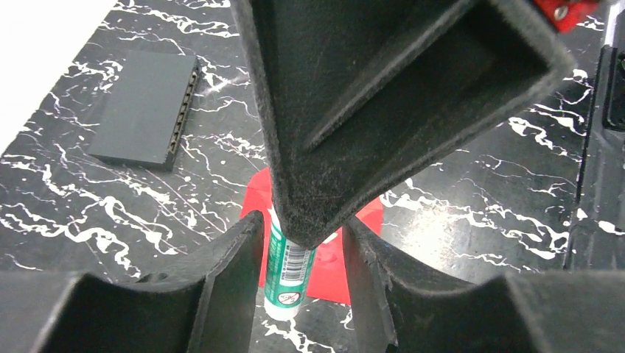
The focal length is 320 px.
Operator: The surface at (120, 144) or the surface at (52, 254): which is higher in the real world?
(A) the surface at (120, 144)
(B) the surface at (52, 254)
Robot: A
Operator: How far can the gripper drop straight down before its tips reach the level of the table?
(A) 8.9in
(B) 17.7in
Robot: A
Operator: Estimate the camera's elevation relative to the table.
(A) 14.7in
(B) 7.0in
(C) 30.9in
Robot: A
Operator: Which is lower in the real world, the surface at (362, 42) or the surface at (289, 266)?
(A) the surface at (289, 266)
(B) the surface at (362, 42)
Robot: A
